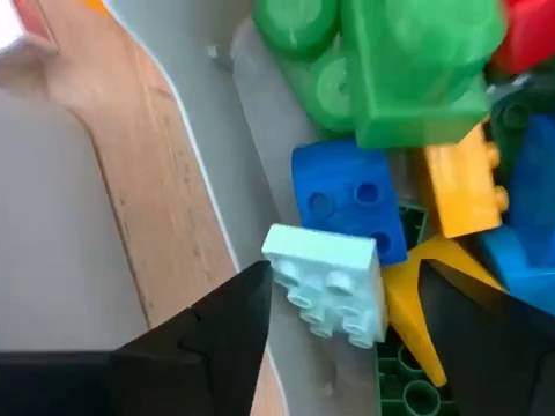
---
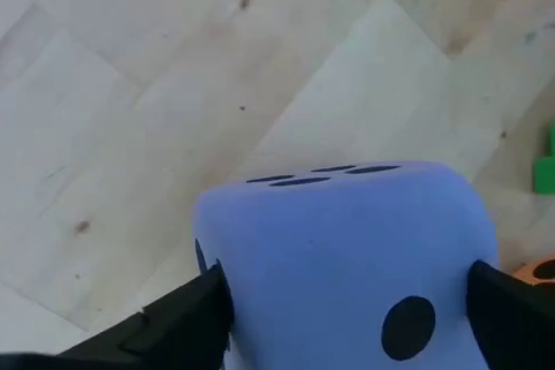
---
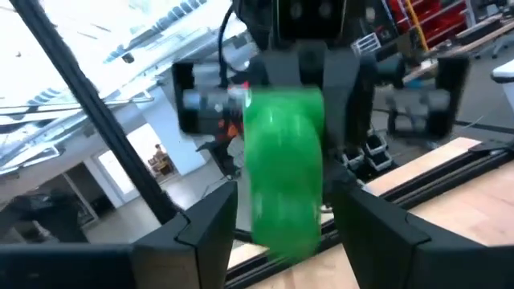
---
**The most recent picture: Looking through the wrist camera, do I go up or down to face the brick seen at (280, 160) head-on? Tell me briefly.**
Needs to go up.

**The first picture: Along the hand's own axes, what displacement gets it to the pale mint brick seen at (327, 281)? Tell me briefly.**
Shift 5 millimeters left, 1 millimeter down and 2 millimeters back.

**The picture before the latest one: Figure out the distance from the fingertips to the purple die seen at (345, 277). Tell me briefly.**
25 millimeters away.

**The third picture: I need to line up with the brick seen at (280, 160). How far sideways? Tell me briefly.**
Something like 3 millimeters left.

